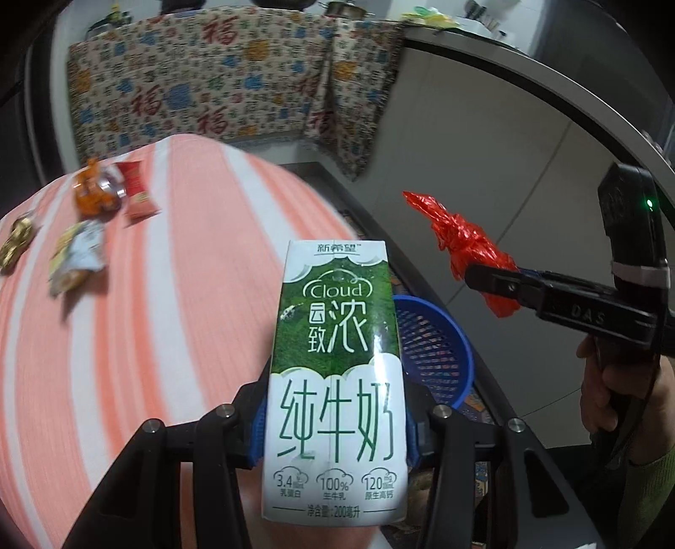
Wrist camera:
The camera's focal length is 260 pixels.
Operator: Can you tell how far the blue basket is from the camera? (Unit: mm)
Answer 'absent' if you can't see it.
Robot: 536 millimetres
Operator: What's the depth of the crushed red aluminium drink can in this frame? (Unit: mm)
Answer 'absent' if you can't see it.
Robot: absent
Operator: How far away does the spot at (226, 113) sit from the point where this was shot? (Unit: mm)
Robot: 689 millimetres
